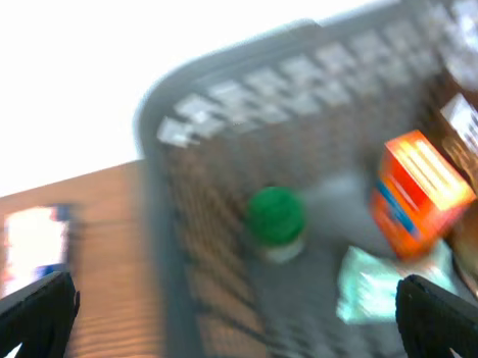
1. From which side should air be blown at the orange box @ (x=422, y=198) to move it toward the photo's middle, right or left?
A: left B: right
B
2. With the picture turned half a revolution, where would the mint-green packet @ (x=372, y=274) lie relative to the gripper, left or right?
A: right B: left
B
